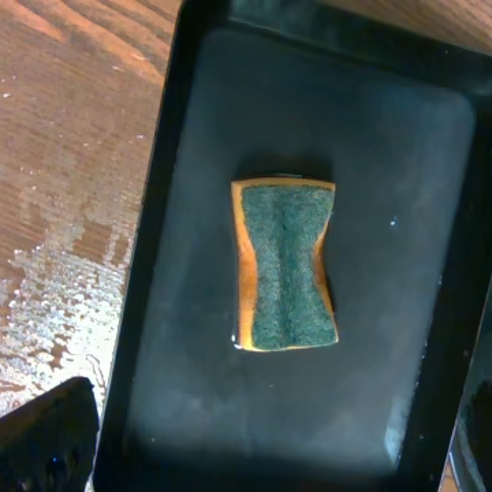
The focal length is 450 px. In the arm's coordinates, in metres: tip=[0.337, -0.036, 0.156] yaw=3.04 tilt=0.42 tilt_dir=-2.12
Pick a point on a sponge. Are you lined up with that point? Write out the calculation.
Sponge: at (283, 267)
Where the gripper would land: (228, 283)
Error right in the picture ~ 0.026 m
Error up in the picture ~ 0.013 m
Picture right, in the arm's axes = (cos(yaw), sin(yaw)) = (cos(3.04), sin(3.04)) = (-0.995, 0.101)
Picture up, in the arm's axes = (-sin(yaw), cos(yaw)) = (-0.101, -0.995)
Move = error right * picture right + error up * picture up = 0.026 * (-0.995, 0.101) + 0.013 * (-0.101, -0.995) = (-0.027, -0.010) m
Target = tip + move = (0.337, -0.036) + (-0.027, -0.010) = (0.310, -0.046) m
Distance to move = sqrt((-0.027)**2 + (-0.010)**2) = 0.029 m
Lined up (within 0.02 m)? 0.029 >= 0.02, so no
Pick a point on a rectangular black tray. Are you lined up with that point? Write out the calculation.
Rectangular black tray: at (417, 205)
Where the gripper would land: (228, 283)
Error right in the picture ~ 0.114 m
Error up in the picture ~ 0.046 m
Picture right, in the arm's axes = (cos(yaw), sin(yaw)) = (cos(3.04), sin(3.04)) = (-0.995, 0.101)
Picture up, in the arm's axes = (-sin(yaw), cos(yaw)) = (-0.101, -0.995)
Move = error right * picture right + error up * picture up = 0.114 * (-0.995, 0.101) + 0.046 * (-0.101, -0.995) = (-0.118, -0.034) m
Target = tip + move = (0.337, -0.036) + (-0.118, -0.034) = (0.219, -0.070) m
Distance to move = sqrt((-0.118)**2 + (-0.034)**2) = 0.123 m
Lined up (within 0.02 m)? 0.123 >= 0.02, so no
